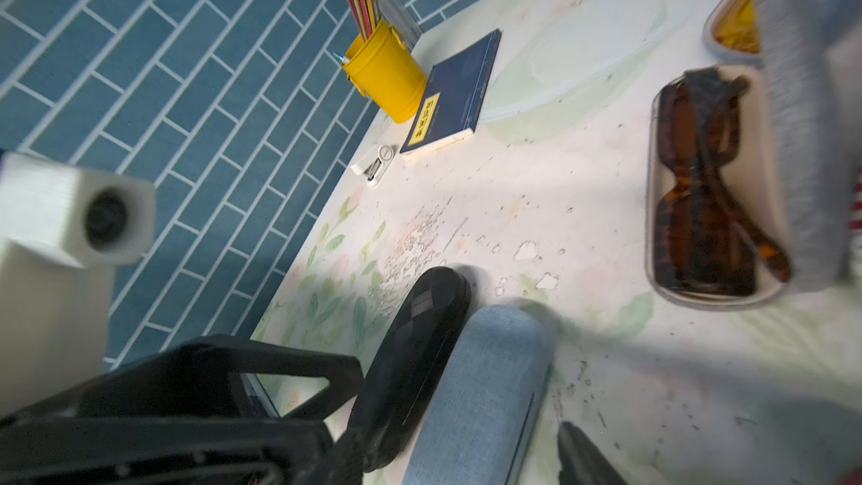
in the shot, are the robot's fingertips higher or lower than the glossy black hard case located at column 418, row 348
lower
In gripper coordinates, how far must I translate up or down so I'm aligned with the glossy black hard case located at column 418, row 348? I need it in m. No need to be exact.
0.08 metres down
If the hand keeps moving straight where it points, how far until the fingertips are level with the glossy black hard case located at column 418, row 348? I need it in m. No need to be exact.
0.13 metres
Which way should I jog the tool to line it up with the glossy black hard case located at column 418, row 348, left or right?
left
